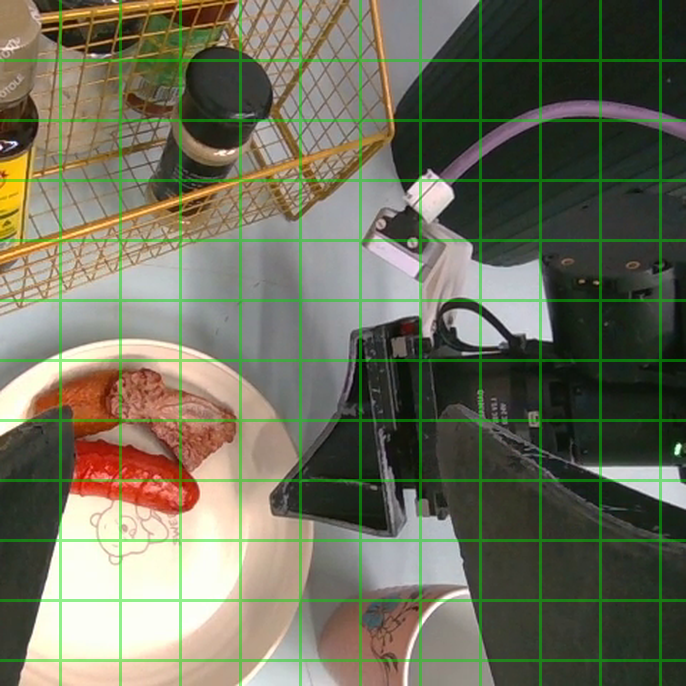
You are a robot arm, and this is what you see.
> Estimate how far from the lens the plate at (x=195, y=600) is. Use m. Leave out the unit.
0.34
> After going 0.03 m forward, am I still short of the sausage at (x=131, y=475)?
Yes.
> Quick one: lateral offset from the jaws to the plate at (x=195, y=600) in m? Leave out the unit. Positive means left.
+0.04
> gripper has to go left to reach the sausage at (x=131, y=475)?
Yes.
